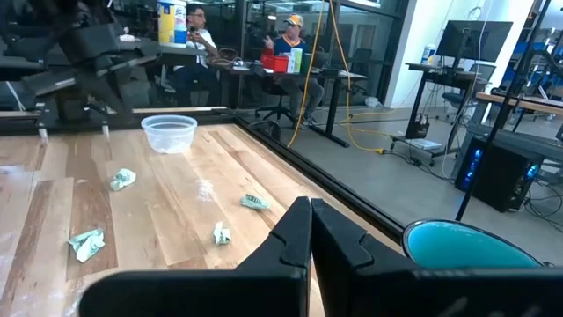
[INFO] point 292,59 camera range: 2.69 m
[INFO] point 486,15 depth estimate: 3.61 m
[INFO] depth order point 217,62 vs point 369,86 - farther: point 369,86
